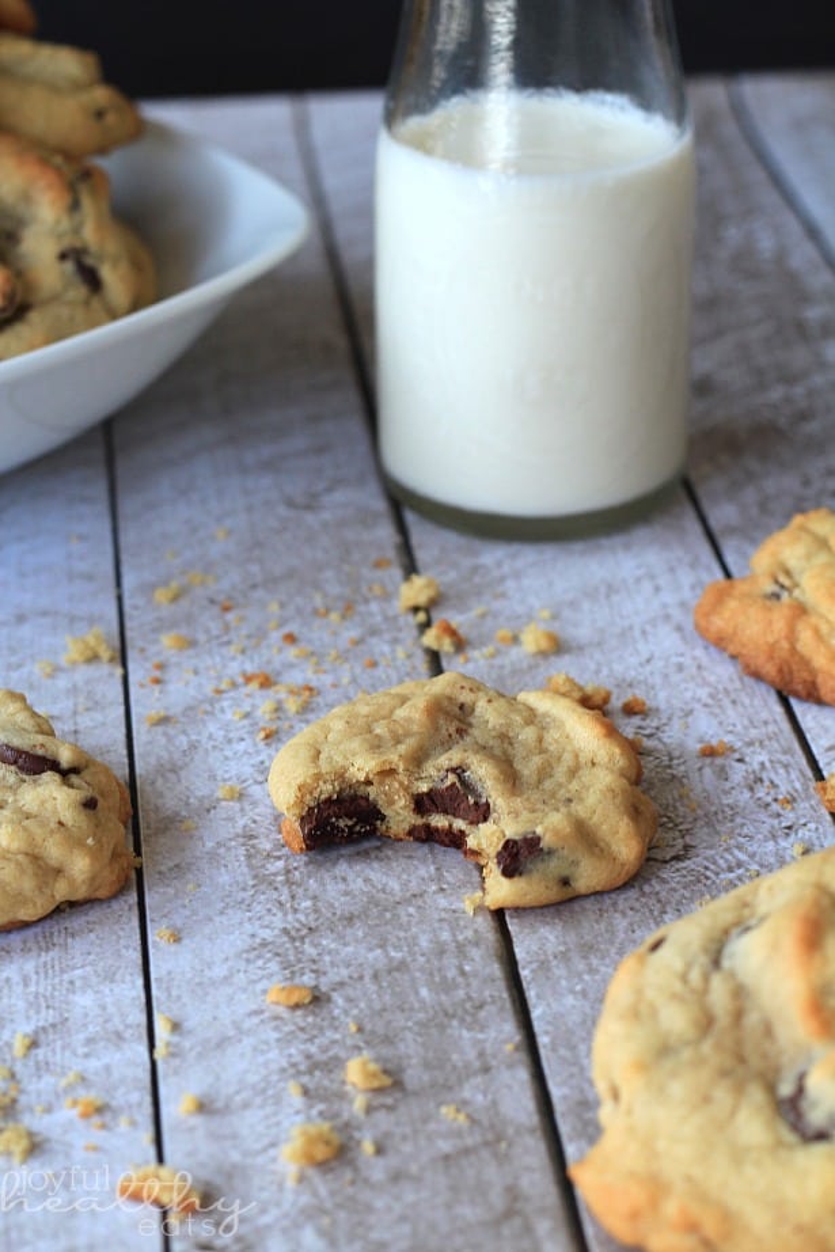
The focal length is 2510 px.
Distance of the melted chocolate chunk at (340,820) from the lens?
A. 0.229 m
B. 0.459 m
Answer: B.
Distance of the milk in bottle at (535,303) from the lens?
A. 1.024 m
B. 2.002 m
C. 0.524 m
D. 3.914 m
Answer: C.
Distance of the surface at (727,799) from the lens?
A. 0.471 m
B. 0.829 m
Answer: A.
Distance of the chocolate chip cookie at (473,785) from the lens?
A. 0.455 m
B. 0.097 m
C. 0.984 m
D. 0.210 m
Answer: A.
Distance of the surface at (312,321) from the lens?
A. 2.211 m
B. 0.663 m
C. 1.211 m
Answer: B.
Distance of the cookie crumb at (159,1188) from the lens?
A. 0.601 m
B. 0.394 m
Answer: B.
